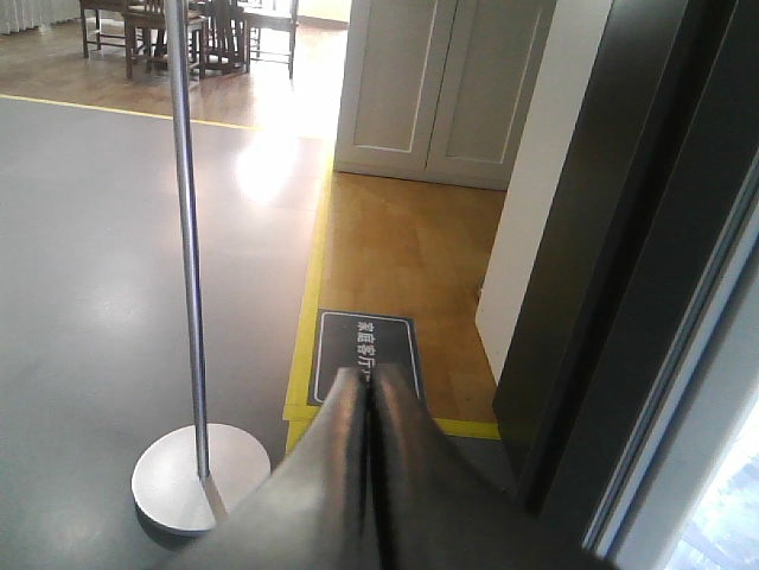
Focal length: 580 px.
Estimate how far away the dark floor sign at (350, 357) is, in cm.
166.8
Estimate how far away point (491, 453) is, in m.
1.405
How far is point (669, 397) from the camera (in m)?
0.349
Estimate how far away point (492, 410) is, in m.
1.535
